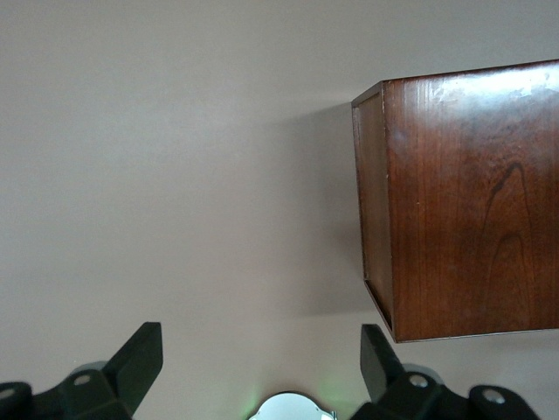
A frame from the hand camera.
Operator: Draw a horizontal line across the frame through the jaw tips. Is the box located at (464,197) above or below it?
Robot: Above.
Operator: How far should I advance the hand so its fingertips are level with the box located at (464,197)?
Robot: About 10.3 in.
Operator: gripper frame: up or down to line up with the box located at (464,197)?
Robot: Up.
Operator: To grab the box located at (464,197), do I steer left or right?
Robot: Right.
